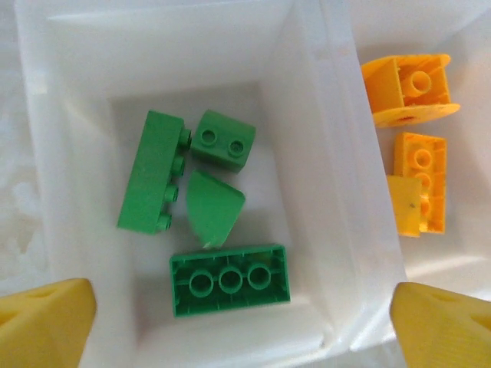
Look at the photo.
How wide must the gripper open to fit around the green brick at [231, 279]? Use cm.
3.1 cm.
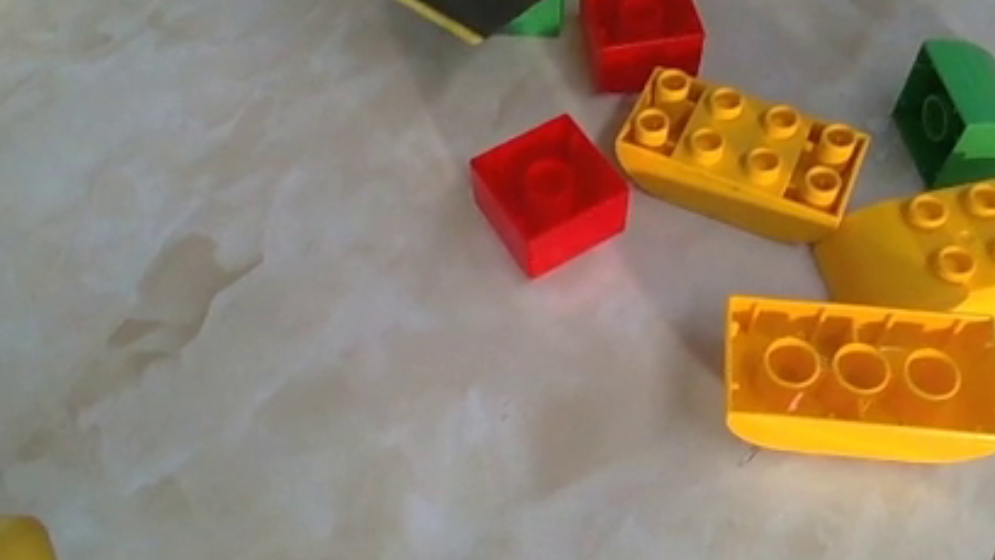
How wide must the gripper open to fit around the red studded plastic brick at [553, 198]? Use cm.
3.6 cm.
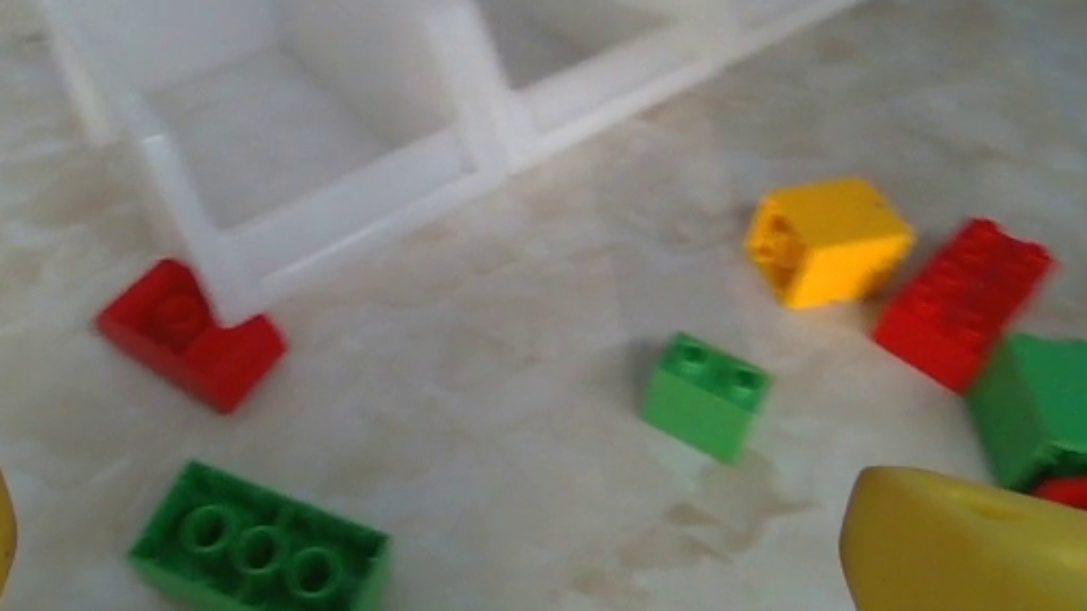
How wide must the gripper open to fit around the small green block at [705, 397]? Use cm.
3.1 cm.
